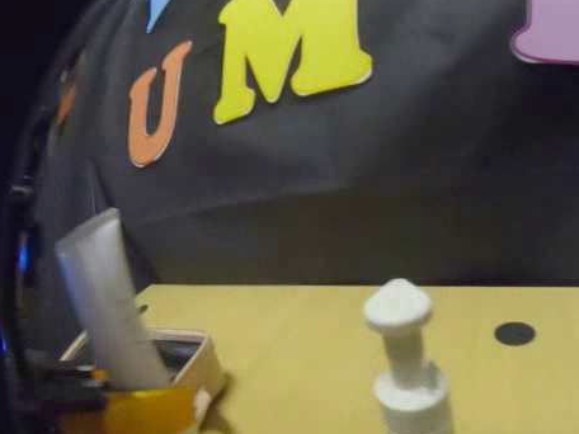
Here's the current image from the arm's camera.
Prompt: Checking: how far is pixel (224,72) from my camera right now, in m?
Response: 0.765 m

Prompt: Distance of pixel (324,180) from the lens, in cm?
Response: 72.1 cm

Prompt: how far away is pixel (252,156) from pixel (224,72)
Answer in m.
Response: 0.203 m

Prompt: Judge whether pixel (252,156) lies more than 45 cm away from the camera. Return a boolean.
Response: True

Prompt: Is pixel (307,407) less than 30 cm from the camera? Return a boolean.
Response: False

